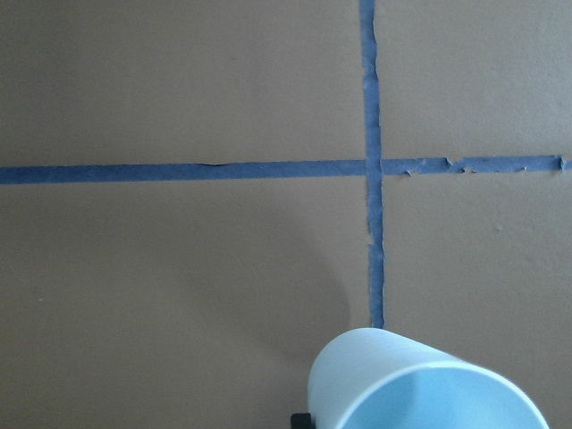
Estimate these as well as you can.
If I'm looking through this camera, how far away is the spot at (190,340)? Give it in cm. 24.9
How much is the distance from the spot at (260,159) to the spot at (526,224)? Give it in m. 0.178
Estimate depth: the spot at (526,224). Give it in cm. 27.1
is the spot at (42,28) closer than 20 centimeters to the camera no
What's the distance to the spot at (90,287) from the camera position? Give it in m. 0.243
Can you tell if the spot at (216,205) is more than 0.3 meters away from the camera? no
